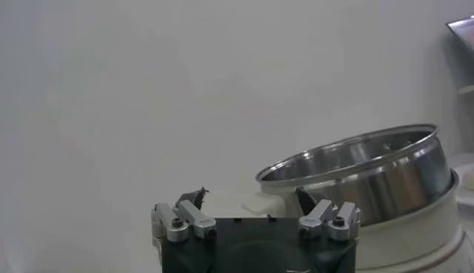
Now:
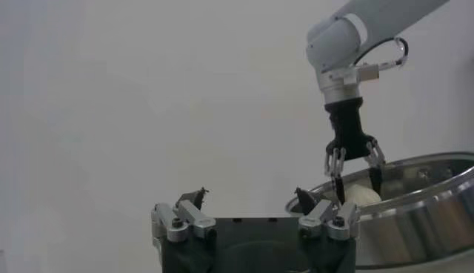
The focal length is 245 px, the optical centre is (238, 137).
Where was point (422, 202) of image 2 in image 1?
[381, 168]
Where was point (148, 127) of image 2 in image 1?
[117, 96]
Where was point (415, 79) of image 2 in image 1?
[387, 57]
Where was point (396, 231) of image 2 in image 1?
[357, 194]
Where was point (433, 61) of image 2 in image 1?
[405, 41]
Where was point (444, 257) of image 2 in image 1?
[396, 216]
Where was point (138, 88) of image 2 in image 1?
[105, 53]
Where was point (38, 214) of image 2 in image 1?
out of view
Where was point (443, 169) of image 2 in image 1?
[404, 141]
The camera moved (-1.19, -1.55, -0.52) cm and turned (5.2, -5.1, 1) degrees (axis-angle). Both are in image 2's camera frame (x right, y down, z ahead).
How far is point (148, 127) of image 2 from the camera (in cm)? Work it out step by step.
Same point in image 1: (117, 96)
Lens distortion: small
Without the rotation = (117, 96) rotated by (-5.2, 5.1, -1) degrees = (144, 122)
Parallax in y = 122 - 127 = -5 px, too small to triangulate
Depth ≈ 64.8 cm
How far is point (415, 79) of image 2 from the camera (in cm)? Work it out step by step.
Same point in image 1: (387, 57)
Lens distortion: small
Without the rotation = (387, 57) rotated by (-5.2, 5.1, -1) degrees = (413, 74)
Parallax in y = 74 - 79 = -5 px, too small to triangulate
Depth ≈ 81.5 cm
